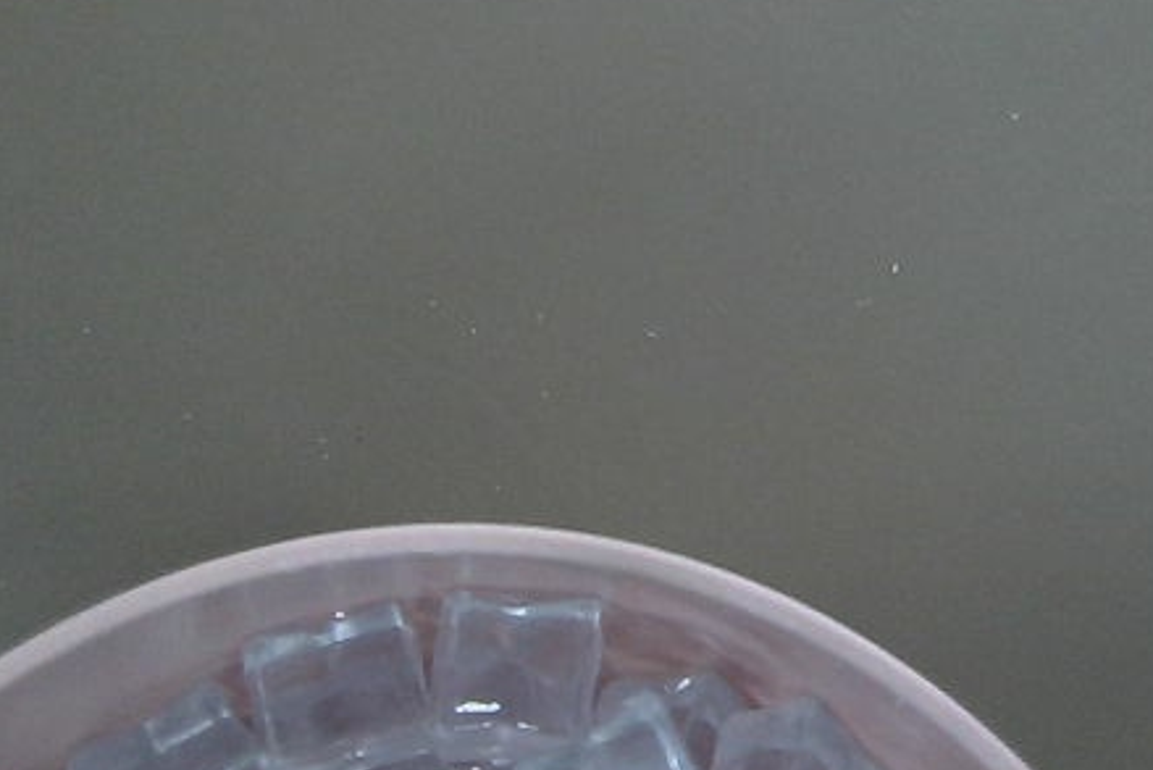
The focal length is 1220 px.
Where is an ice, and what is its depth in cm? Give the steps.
Location: (513, 663)
Opposite edges: (434, 676), (594, 676)
Span in pixels = 594 - 434 = 160 px
True span ≈ 2.5 cm
Depth = focal length · true span / span in pixels = 1220 · 2.5 / 160 = 19.1 cm
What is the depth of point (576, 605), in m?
0.189
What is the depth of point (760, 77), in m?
0.261
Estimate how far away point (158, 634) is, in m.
0.175
